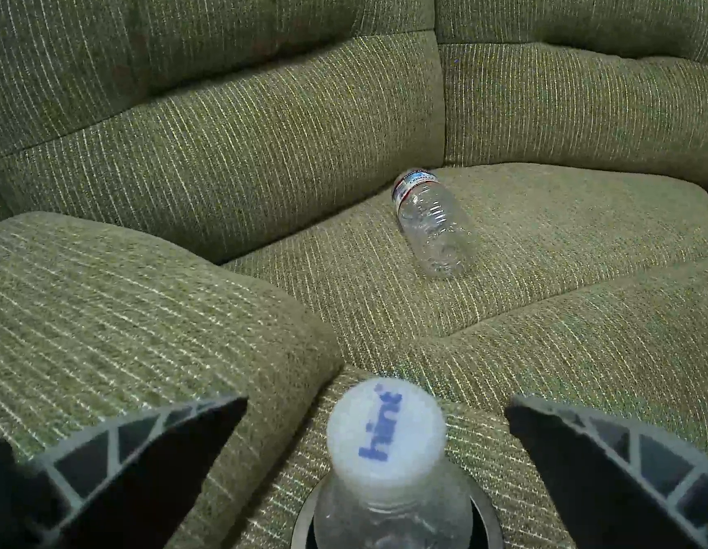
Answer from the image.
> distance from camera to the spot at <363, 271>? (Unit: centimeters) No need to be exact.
~44 cm
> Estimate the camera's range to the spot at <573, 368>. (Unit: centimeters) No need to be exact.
~33 cm
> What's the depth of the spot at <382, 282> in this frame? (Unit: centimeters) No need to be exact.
~42 cm
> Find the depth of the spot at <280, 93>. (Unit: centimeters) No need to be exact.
~49 cm
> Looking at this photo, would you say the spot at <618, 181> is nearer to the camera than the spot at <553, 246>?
no
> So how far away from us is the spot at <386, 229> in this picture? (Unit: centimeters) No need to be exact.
~51 cm
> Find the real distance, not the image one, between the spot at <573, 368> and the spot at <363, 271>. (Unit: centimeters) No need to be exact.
~23 cm
